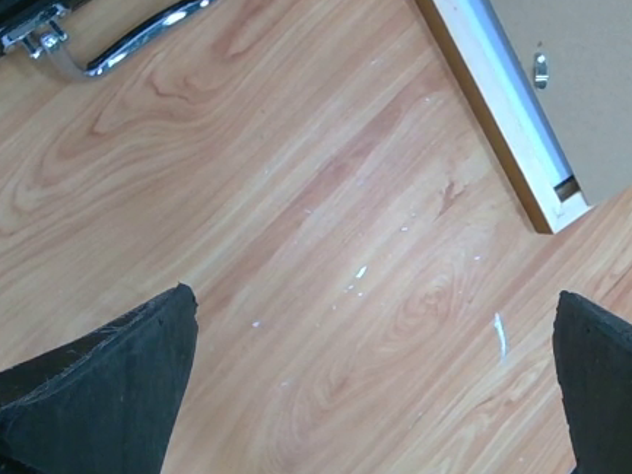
distance camera the spot at (426,94)
Answer in meters. 0.392 meters
whats closer to the camera the spot at (45,407) or the spot at (371,161) the spot at (45,407)
I need the depth offset of the spot at (111,101) relative to the spot at (104,458), please. Answer in meters. 0.249 meters
Given 0.2 meters, is the spot at (29,277) nearer the camera than that? True or false? false
